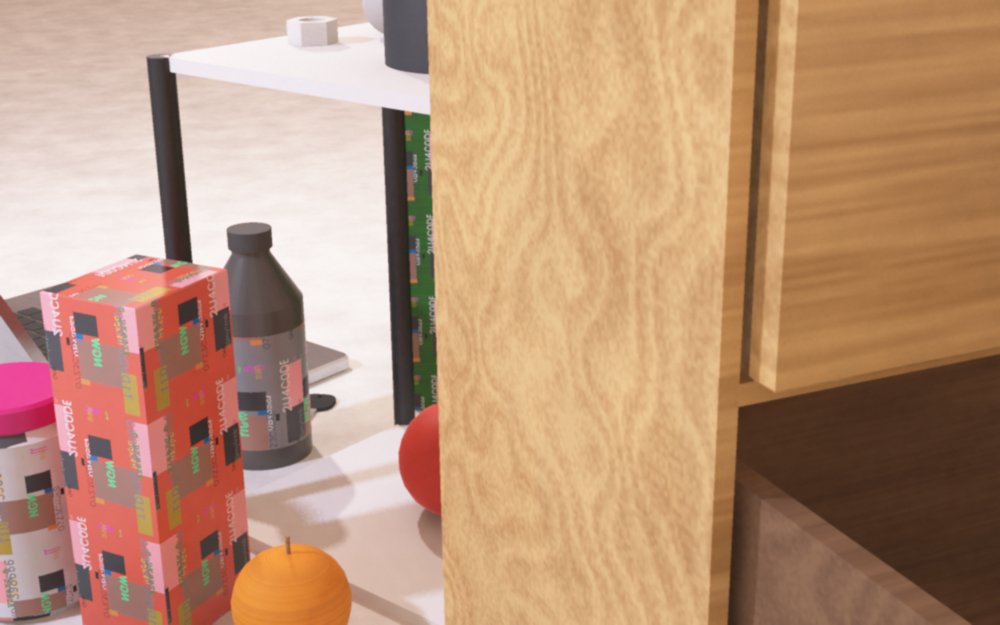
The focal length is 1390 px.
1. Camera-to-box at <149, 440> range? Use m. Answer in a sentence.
The camera sees the box at <149, 440> at a depth of 0.698m.
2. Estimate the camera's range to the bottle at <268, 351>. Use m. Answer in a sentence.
The camera is separated from the bottle at <268, 351> by 0.924m.
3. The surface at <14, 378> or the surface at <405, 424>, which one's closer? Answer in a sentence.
The nearer to the camera, of the surface at <405, 424> and the surface at <14, 378>, is the surface at <14, 378>.
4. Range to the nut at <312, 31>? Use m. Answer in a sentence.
The camera is separated from the nut at <312, 31> by 0.802m.
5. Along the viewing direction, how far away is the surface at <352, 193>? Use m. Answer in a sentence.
From the lens, the surface at <352, 193> is about 1.653m away.
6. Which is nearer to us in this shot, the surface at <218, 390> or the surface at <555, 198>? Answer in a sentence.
Comparing how far the surface at <218, 390> and the surface at <555, 198> are from the camera, the nearer is the surface at <555, 198>.
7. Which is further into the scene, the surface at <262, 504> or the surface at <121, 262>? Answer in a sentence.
Given the surface at <262, 504> and the surface at <121, 262>, the farther one from the lens is the surface at <262, 504>.
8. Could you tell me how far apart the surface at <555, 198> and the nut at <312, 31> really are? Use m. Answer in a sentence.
A straight line from the surface at <555, 198> to the nut at <312, 31> would be 0.404m long.
